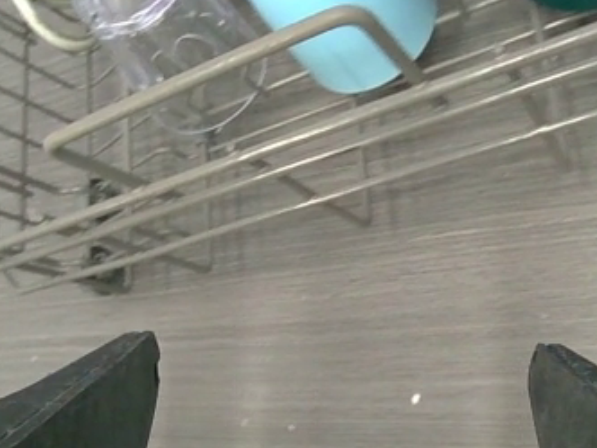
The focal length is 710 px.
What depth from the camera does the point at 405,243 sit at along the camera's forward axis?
40.2cm

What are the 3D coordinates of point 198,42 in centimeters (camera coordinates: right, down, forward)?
(-5.2, -9.6, 38.8)

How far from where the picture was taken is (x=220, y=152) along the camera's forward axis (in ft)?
1.563

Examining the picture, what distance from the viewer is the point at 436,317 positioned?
14.90 inches

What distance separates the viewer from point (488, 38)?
1.295ft

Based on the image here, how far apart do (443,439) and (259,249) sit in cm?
17.0

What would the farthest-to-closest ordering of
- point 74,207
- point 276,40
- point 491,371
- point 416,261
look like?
1. point 74,207
2. point 416,261
3. point 491,371
4. point 276,40

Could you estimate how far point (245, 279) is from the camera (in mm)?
454

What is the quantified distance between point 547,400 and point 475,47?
302mm

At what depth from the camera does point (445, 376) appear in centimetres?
36.6

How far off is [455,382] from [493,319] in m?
0.039

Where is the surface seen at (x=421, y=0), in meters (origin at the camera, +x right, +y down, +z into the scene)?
(0.064, -0.114, 0.366)

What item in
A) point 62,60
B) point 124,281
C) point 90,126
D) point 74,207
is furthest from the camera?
point 62,60

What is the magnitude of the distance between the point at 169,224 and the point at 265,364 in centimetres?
13.2

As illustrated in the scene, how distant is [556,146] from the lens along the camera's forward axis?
1.211ft

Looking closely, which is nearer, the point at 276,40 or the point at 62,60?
the point at 276,40

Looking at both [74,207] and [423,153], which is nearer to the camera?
[423,153]

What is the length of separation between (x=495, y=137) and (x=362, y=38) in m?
0.095

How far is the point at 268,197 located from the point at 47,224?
0.164 meters

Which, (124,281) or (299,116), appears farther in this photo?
(124,281)

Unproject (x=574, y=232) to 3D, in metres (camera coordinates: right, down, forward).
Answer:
(0.142, 0.005, 0.352)

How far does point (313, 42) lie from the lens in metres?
0.358

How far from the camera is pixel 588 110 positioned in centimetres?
36.5
